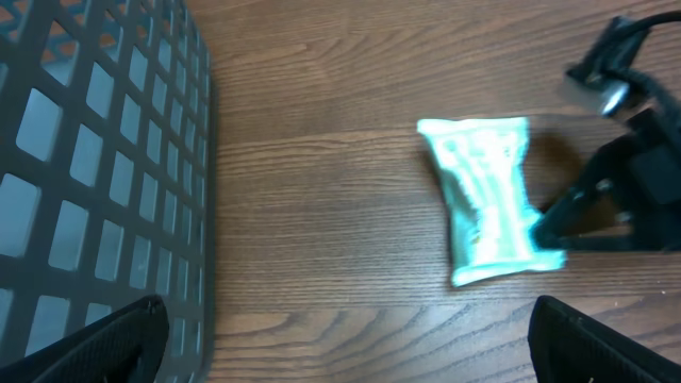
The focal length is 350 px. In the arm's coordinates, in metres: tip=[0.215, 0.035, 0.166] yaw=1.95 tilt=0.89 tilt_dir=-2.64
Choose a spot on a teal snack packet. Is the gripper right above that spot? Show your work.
Teal snack packet: at (479, 147)
Going straight down, the gripper lands at: (374, 336)
Offset right in the image: about 0.086 m
Offset up in the image: about 0.133 m
Image right, in the arm's axes = (cos(yaw), sin(yaw)) = (cos(1.95), sin(1.95)) = (-0.370, 0.929)
Image up, in the arm's axes = (-sin(yaw), cos(yaw)) = (-0.929, -0.370)
Move = offset right * image right + offset up * image up = 0.086 * (-0.370, 0.929) + 0.133 * (-0.929, -0.370) = (-0.155, 0.031) m
Target = tip + move = (0.215, 0.035) + (-0.155, 0.031) = (0.060, 0.066) m
Length of the move = sqrt((-0.155)^2 + 0.031^2) = 0.158 m
Lined up (within 0.02 m)? 0.158 >= 0.02, so no
